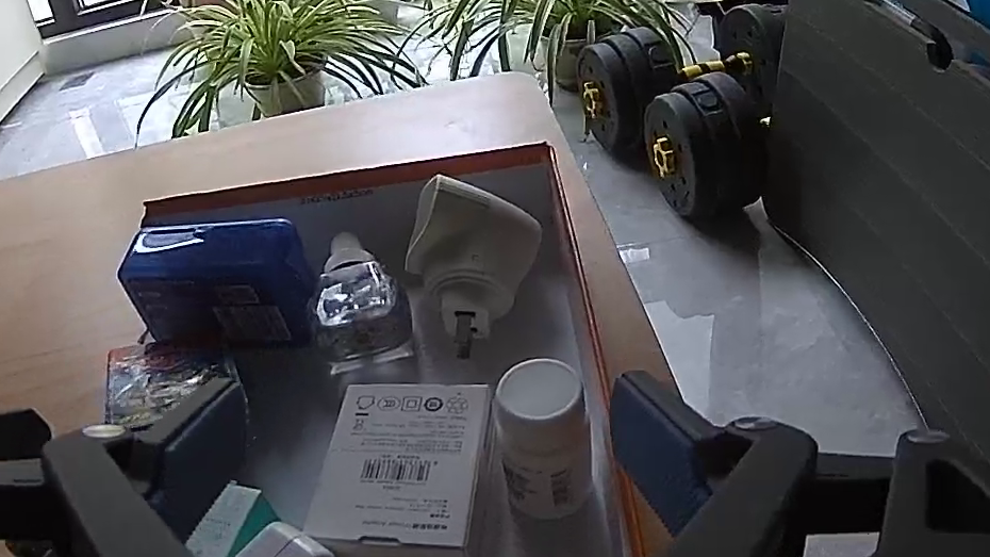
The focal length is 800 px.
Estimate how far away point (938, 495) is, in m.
0.072
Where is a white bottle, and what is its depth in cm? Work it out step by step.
Position in the image: (543, 452)
Edges: (499, 446), (590, 431)
Apparent size = sqrt((590 - 499)^2 + (446 - 431)^2) = 92 px
Real size ≈ 3.1 cm
Distance = focal length * real size / apparent size = 800 * 3.1 / 92 = 27.0 cm
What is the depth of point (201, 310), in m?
0.363
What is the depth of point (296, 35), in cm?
130.2
